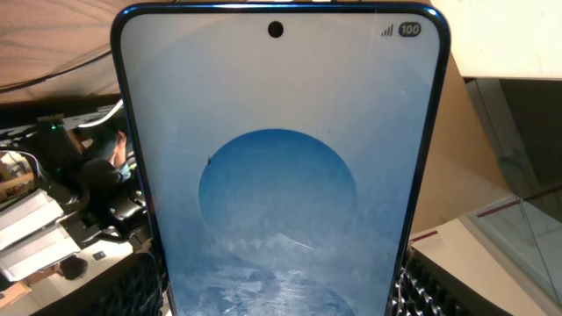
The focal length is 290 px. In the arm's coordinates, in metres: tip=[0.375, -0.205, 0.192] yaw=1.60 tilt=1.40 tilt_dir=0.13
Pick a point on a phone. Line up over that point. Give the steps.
Phone: at (282, 92)
Going straight down, the gripper lands at: (280, 259)
Gap right in the image ≈ 0.028 m
Gap up in the image ≈ 0.010 m
Image right, in the arm's axes = (cos(yaw), sin(yaw)) = (cos(1.60), sin(1.60)) = (-0.029, 1.000)
Image up, in the arm's axes = (-sin(yaw), cos(yaw)) = (-1.000, -0.029)
Move = gap right × image right + gap up × image up = 0.028 × (-0.029, 1.000) + 0.010 × (-1.000, -0.029) = (-0.011, 0.028) m
Target = tip + move = (0.375, -0.205) + (-0.011, 0.028) = (0.364, -0.177) m
Distance to move = √((-0.011)² + 0.028²) = 0.030 m
Lined up before moving (within 0.02 m)? 0.030 ≥ 0.02, so no
